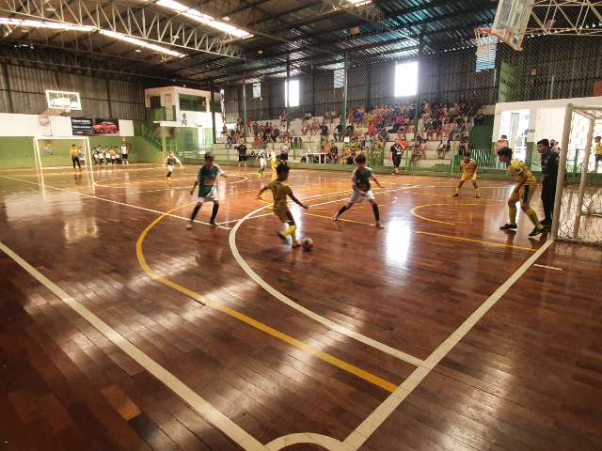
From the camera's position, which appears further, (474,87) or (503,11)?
(474,87)

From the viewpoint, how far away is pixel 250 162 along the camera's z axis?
30.4 metres

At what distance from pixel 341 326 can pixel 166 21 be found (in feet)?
81.2

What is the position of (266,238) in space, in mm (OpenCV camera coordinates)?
(-713, 264, 7781)

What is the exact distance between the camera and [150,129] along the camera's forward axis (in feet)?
123

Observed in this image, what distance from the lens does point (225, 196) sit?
13.5 m

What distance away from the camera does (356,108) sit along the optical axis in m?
31.9

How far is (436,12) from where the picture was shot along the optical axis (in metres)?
20.6

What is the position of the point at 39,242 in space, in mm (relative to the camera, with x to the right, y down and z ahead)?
(-5188, 345, 7426)

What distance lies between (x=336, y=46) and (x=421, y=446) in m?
29.1

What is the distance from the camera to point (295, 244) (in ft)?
23.1

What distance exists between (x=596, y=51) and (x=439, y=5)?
9.76 meters

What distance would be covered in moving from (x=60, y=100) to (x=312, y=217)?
28199 mm

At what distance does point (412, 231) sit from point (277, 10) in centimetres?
1839

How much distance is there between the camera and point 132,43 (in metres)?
27.3

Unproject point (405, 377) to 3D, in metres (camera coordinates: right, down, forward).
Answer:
(0.89, 1.30, 3.20)

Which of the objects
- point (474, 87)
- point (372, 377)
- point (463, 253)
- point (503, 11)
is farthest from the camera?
point (474, 87)

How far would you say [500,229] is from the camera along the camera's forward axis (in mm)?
8273

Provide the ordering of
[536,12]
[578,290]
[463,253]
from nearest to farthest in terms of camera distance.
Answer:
[578,290]
[463,253]
[536,12]

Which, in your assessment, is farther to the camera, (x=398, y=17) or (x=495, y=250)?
(x=398, y=17)

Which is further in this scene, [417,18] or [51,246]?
[417,18]

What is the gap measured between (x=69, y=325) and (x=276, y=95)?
3648 centimetres

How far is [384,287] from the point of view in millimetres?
5172
